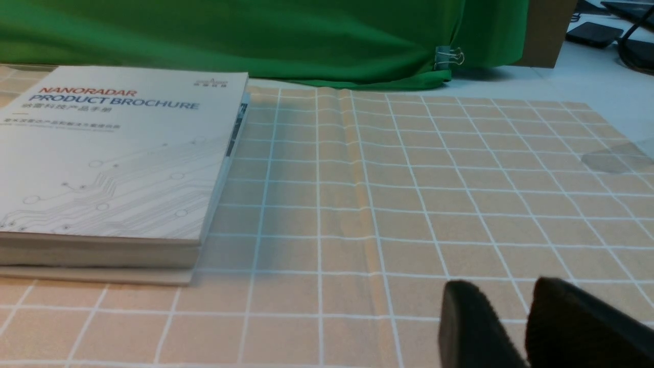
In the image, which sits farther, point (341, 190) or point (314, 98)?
point (314, 98)

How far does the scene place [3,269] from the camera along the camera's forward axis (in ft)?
0.99

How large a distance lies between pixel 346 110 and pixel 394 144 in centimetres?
8.9

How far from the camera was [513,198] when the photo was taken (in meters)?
0.40

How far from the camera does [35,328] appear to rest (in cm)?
27.1

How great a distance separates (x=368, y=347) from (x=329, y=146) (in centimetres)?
23.6

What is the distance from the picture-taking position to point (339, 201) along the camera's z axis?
0.39 meters

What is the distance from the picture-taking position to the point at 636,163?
459mm

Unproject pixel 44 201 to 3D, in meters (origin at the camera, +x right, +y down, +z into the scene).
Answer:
(-0.191, 0.006, 0.305)

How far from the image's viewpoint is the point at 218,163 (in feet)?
1.16

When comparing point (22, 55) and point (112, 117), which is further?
point (22, 55)

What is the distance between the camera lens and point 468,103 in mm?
565

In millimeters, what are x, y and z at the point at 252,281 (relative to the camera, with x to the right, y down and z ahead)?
(-56, 59, 309)

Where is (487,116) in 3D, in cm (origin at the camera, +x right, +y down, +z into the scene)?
(17.4, -8.8, 53.6)

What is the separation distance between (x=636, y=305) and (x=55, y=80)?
0.53 meters

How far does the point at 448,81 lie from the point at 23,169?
18.11 inches

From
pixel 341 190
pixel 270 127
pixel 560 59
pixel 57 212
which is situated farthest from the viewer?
pixel 560 59

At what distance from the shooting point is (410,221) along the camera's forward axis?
0.37m

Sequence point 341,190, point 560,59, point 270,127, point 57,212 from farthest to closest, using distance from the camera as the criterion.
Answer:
1. point 560,59
2. point 270,127
3. point 341,190
4. point 57,212

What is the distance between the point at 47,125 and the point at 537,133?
473 mm

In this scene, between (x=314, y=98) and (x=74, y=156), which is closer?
(x=74, y=156)

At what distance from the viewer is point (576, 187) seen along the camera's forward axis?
1.385ft

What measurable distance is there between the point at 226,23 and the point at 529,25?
38.9cm
